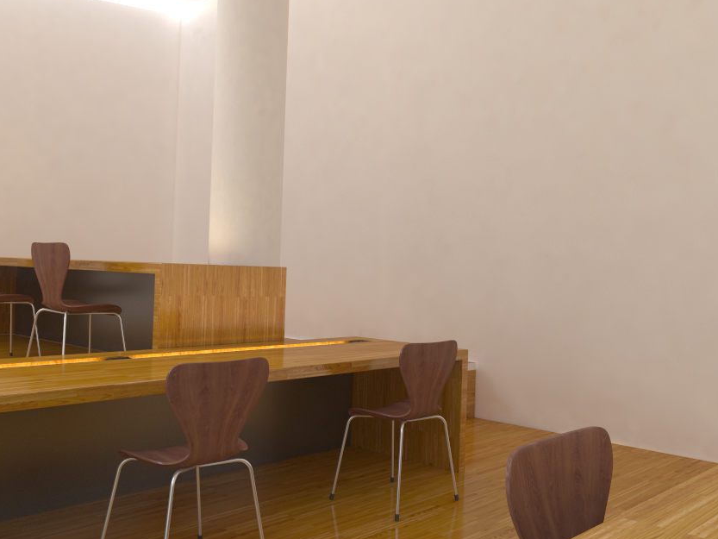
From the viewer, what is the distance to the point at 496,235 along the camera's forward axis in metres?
5.18

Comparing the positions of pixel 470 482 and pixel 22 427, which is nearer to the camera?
pixel 22 427

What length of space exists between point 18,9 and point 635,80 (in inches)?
201

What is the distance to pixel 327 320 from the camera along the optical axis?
6223 millimetres

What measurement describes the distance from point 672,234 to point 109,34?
5.36 m

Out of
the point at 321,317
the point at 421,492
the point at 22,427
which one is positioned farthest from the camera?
the point at 321,317

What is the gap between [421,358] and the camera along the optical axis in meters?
3.13

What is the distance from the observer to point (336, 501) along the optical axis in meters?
3.26

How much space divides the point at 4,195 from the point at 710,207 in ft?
17.8

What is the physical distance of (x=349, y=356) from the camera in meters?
3.34

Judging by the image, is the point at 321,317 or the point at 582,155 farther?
the point at 321,317

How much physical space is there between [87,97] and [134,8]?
1.05m

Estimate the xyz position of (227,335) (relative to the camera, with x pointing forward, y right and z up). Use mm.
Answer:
(3684, -637, -320)

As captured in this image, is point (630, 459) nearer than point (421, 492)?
No

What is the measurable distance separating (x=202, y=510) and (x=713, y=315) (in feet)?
9.58

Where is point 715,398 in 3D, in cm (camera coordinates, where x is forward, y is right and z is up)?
(424, 195, -70)

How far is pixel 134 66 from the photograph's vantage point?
7341 mm

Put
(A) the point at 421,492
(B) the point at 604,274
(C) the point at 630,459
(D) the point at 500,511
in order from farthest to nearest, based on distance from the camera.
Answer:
(B) the point at 604,274
(C) the point at 630,459
(A) the point at 421,492
(D) the point at 500,511

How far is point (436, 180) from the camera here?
5521 millimetres

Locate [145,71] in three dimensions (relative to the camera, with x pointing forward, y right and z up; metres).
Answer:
(7.43, -2.10, 1.95)

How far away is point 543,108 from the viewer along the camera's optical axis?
496 centimetres

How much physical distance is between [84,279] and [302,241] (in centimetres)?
186

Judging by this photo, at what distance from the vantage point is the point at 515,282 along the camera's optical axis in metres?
5.07
